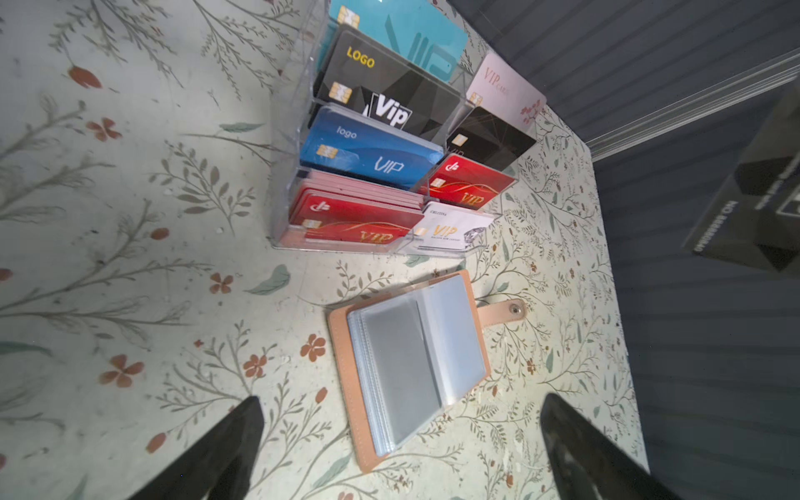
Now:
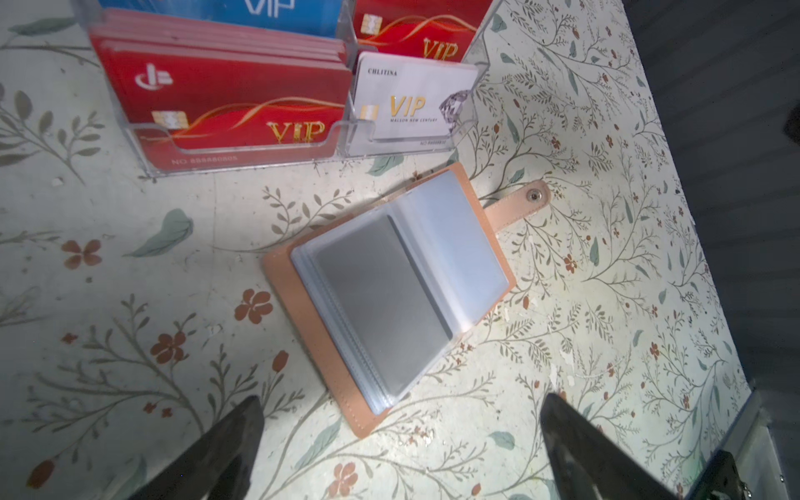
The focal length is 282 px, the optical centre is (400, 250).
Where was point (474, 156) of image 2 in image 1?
[476, 266]
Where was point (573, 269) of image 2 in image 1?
[532, 371]
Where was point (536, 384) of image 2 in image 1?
[492, 463]
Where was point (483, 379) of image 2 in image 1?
[454, 448]
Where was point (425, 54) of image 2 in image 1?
[462, 200]
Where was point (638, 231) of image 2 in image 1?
[584, 351]
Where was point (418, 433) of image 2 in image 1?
[401, 481]
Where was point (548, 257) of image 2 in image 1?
[515, 357]
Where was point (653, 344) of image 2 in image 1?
hidden
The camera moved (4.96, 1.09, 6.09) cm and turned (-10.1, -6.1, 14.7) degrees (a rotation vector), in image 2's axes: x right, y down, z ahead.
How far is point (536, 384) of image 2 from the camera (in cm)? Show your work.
Same point in image 1: (492, 463)
Lens distortion: small, but non-square pixels can throw off triangulation
Estimated depth ≈ 22.6 cm
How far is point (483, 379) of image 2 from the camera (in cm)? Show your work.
Same point in image 1: (454, 448)
Lens distortion: small, but non-square pixels can throw off triangulation
Estimated depth ≈ 20.2 cm
